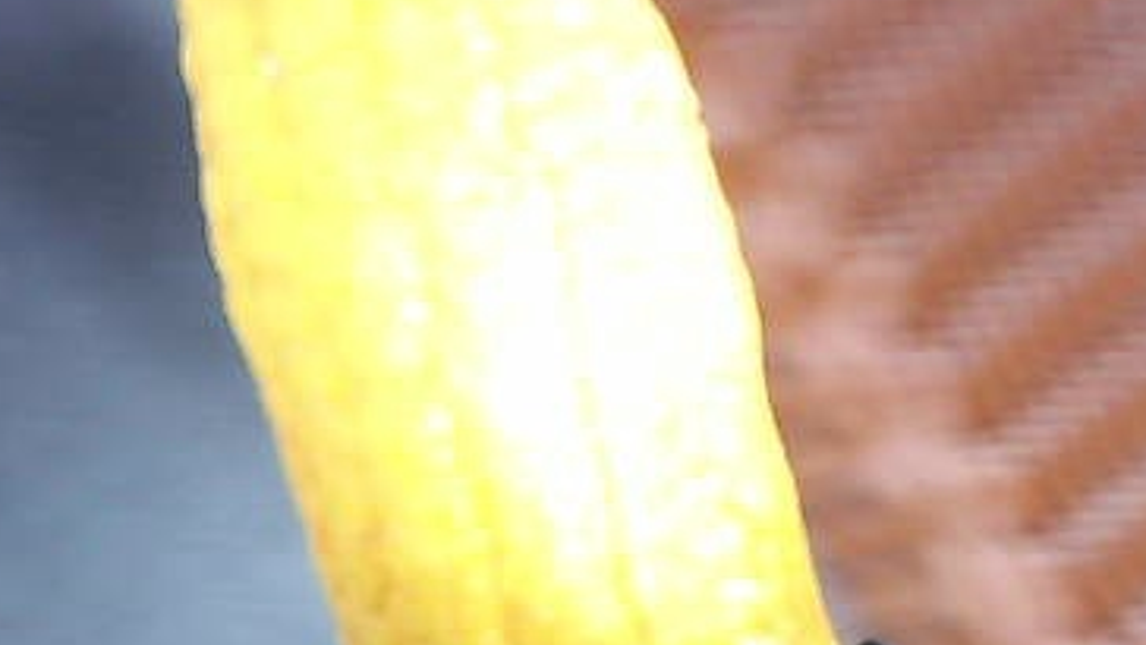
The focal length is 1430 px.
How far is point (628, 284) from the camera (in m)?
0.122
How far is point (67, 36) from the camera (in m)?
0.380
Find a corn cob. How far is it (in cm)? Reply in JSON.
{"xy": [543, 438], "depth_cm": 12.1}
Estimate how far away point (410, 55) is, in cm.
11.8
